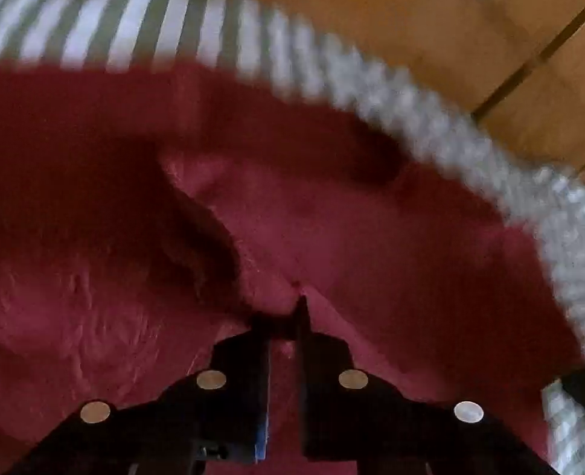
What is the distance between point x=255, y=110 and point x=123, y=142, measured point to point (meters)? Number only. 0.070
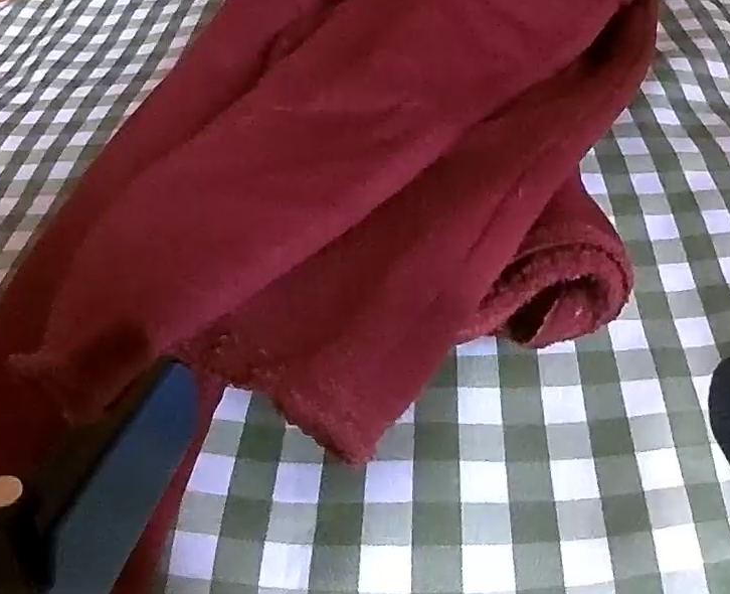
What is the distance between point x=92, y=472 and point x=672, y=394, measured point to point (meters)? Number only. 0.182
